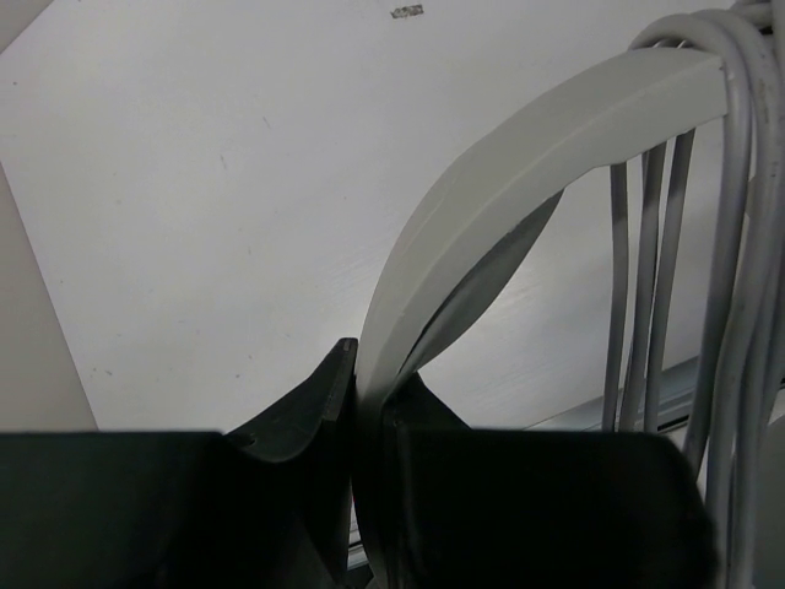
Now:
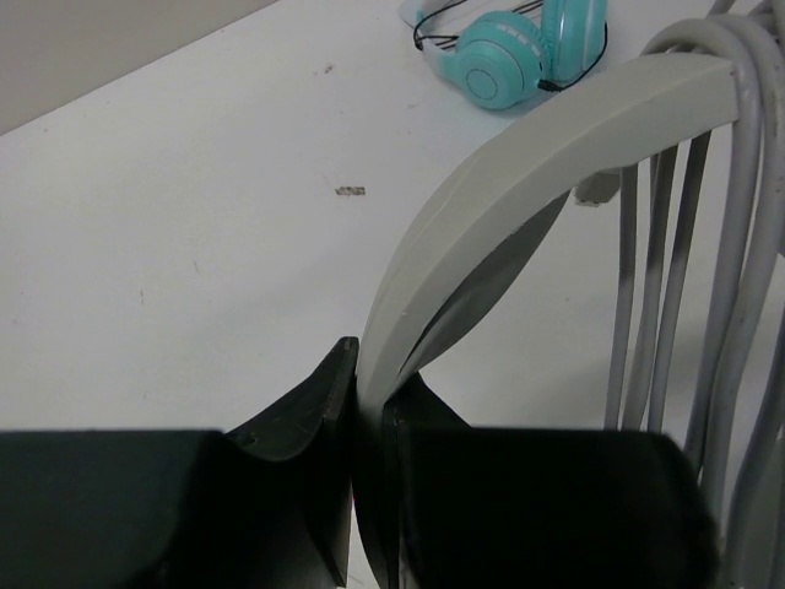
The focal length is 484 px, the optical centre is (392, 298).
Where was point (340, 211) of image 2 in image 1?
[399, 37]
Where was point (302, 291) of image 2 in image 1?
[375, 130]
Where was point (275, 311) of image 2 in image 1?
[352, 154]
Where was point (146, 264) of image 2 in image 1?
[219, 128]
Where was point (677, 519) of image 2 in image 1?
on the gripper
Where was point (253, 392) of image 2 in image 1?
[346, 234]
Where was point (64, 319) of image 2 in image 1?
[160, 194]
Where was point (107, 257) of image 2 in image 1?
[180, 127]
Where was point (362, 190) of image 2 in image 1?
[419, 9]
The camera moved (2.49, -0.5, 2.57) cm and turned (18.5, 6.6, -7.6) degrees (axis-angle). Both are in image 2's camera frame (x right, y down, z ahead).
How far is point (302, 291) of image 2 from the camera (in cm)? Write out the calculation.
Same point in image 1: (375, 130)
Lens distortion: small
With the camera's turn undone = (375, 130) rotated by (-18.5, -6.6, 7.6) degrees = (332, 287)
Disparity in x = 332 - 302 = 30 px
Pixels from centre = 332 - 392 = -60 px
Depth = (focal length * move right - pixels from centre * move ahead) / disparity = (484 * 2.49 - (-60) * 2.57) / 30 = (1205.16 - (-154.2)) / 30 = 1359.36 / 30 = 45.3 cm
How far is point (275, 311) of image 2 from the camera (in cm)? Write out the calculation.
Same point in image 1: (352, 154)
Lens distortion: small
With the camera's turn undone = (352, 154) rotated by (-18.5, -6.6, 7.6) degrees = (306, 306)
Disparity in x = 306 - 275 = 31 px
Pixels from centre = 306 - 392 = -86 px
Depth = (focal length * move right - pixels from centre * move ahead) / disparity = (484 * 2.49 - (-86) * 2.57) / 31 = (1205.16 - (-221.02)) / 31 = 1426.18 / 31 = 46.0 cm
